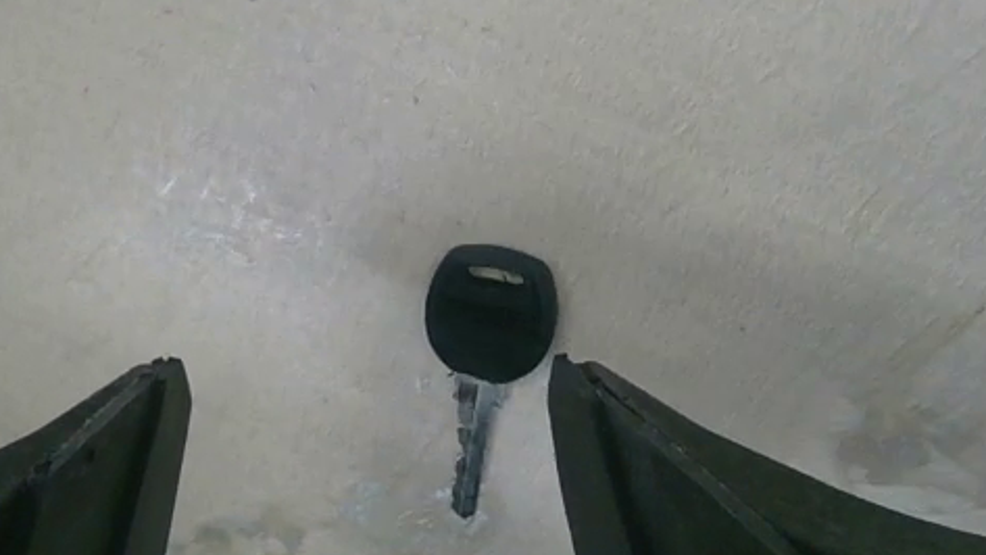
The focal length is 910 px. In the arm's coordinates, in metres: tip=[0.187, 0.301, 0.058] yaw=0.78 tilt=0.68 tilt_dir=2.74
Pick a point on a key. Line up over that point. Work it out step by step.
Key: pixel (490, 297)
Going straight down, the gripper lands at: (431, 294)
Offset right in the image ≈ 0.013 m
Offset up in the image ≈ 0.000 m
Image right, in the arm's axes = (cos(yaw), sin(yaw)) = (cos(0.78), sin(0.78)) = (0.711, 0.703)
Image up, in the arm's axes = (-sin(yaw), cos(yaw)) = (-0.703, 0.711)
Move = offset right × image right + offset up × image up = 0.013 × (0.711, 0.703) + 0.000 × (-0.703, 0.711) = (0.009, 0.009) m
Goal = tip + move = (0.187, 0.301) + (0.009, 0.009) = (0.196, 0.310) m
Distance to move = √(0.009² + 0.009²) = 0.013 m
Lined up before moving (within 0.02 m)? 0.013 < 0.02, so yes
